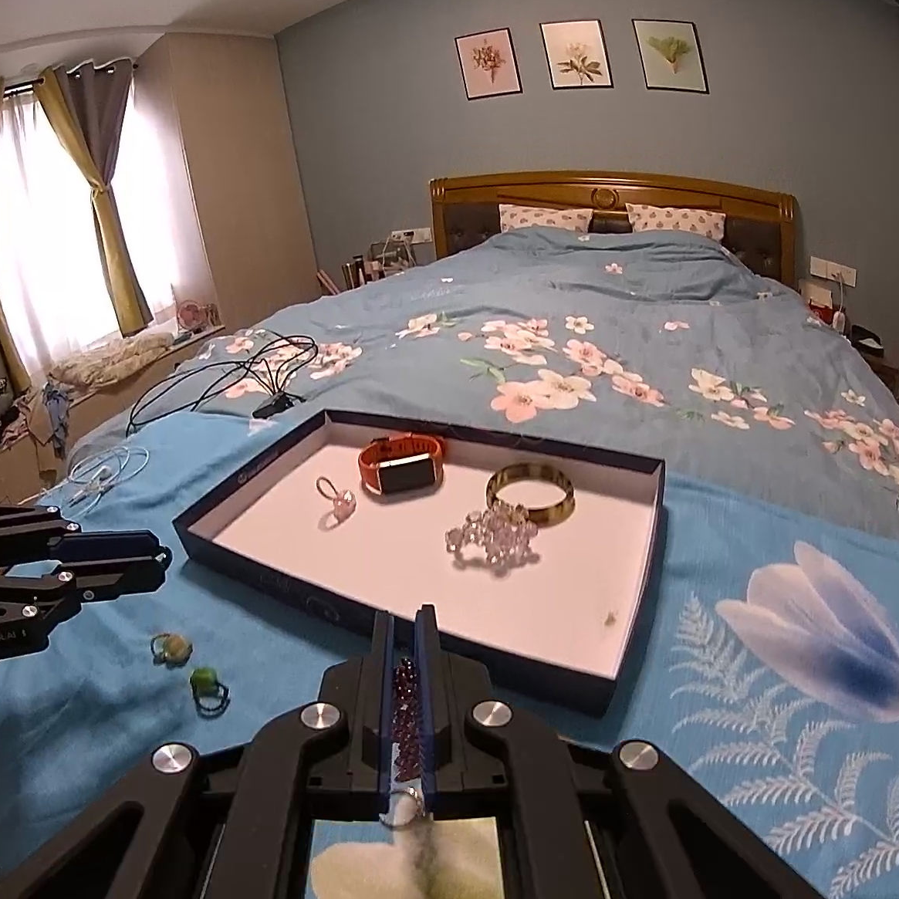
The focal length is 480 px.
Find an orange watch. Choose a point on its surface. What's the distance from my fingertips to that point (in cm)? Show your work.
Where the fingertips would meet: pixel (404, 639), depth ~ 12.9 cm
Orange watch: pixel (399, 463), depth ~ 34.3 cm
Forward = object depth - fingertip depth = 34.3 - 12.9 = 21.4 cm
Right of the fingertips ~ -0.2 cm
Down from the fingertips ~ -6.9 cm
Straight-line distance = sqrt(forward**2 + right**2 + down**2) = sqrt(21.4**2 + (-0.2)**2 + (-6.9)**2) = 22.5 cm
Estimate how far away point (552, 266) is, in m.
1.328
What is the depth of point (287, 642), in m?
0.254
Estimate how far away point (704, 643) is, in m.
0.204
